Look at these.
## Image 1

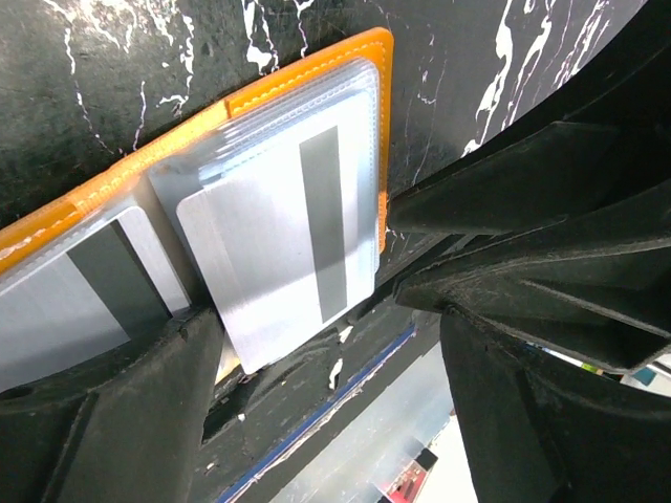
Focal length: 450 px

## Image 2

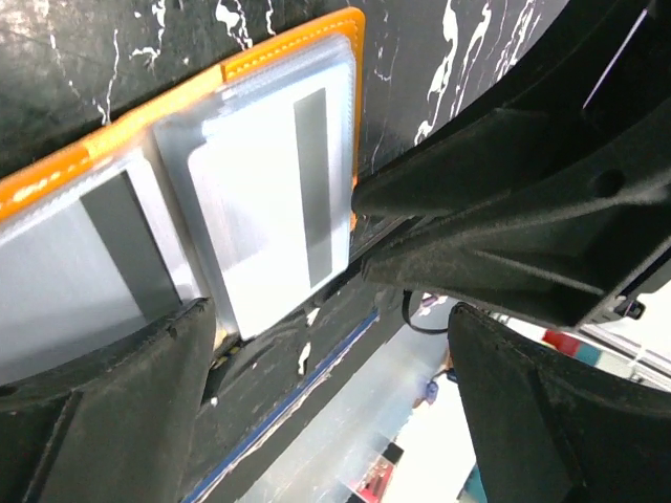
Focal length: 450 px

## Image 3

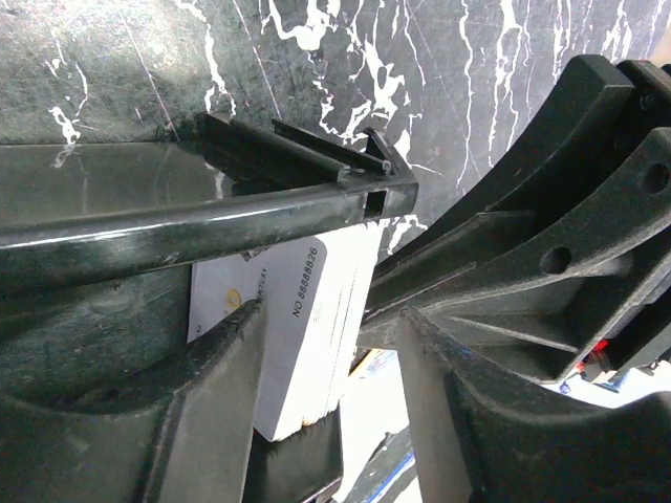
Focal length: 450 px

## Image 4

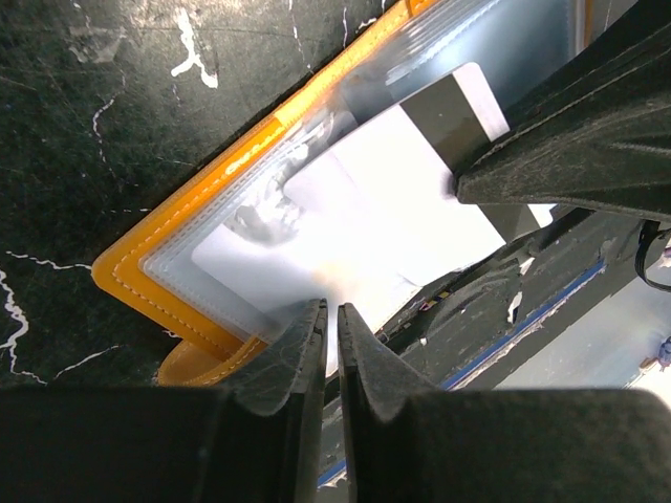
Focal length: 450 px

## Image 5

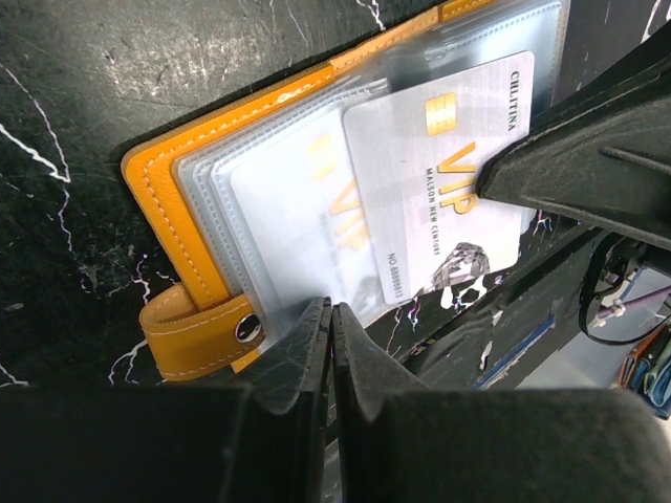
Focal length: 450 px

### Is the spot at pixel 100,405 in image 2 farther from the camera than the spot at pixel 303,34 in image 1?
no

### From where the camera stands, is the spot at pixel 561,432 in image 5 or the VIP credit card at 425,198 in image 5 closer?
spot at pixel 561,432 in image 5

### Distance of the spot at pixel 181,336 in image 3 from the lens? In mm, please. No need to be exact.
187

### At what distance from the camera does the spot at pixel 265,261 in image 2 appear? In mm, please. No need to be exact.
156

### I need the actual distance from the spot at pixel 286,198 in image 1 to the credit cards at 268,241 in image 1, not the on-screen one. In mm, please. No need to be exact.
14

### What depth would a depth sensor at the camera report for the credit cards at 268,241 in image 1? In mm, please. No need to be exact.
131

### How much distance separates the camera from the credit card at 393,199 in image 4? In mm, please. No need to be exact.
132

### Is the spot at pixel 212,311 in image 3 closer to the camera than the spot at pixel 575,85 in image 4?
no

